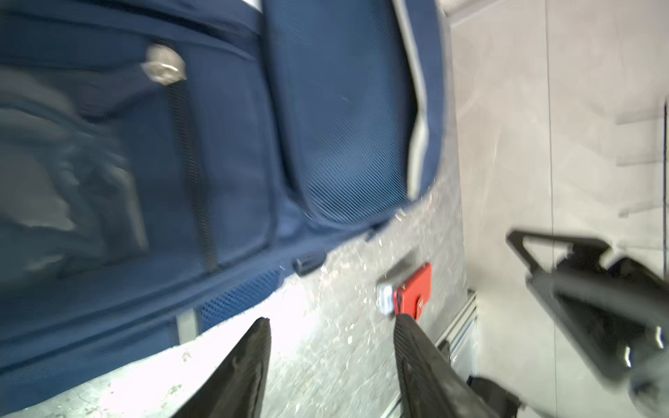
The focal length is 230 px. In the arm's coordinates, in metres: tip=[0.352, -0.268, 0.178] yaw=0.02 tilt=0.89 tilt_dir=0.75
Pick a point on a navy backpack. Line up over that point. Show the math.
Navy backpack: at (217, 137)
Spot straight below the gripper: (235, 283)
Offset right in the image ≈ -0.030 m
Offset up in the image ≈ 0.086 m
Image right, in the arm's axes = (cos(yaw), sin(yaw)) = (cos(0.02), sin(0.02)) = (1.000, 0.020)
Image up, in the arm's axes = (-sin(yaw), cos(yaw)) = (-0.020, 1.000)
Move = offset right · image right + offset up · image up = -0.030 · (1.000, 0.020) + 0.086 · (-0.020, 1.000) = (-0.032, 0.085) m
Goal = tip + move = (0.352, -0.268) + (-0.032, 0.085) = (0.320, -0.183) m
Length of the move = √((-0.032)² + 0.085²) = 0.091 m
Lined up to begin with (within 0.02 m)? 0.091 ≥ 0.02, so no
